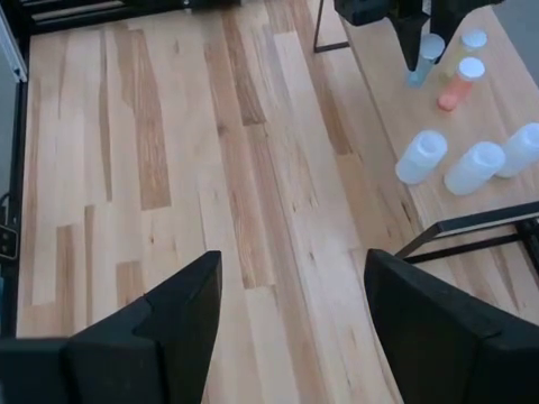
Do we move right or left to line up with the cap at pixel (x=474, y=39)?
=> right
Determine the axial distance between the fingertips and the small blue bottle at pixel (x=431, y=40). A rough figure will do.
=> approx. 327 mm
left or right for the small blue bottle at pixel (x=431, y=40)
=> right
In the hand cam, gripper up or down to aim squarely at the orange bottle at pixel (x=472, y=69)?
=> up
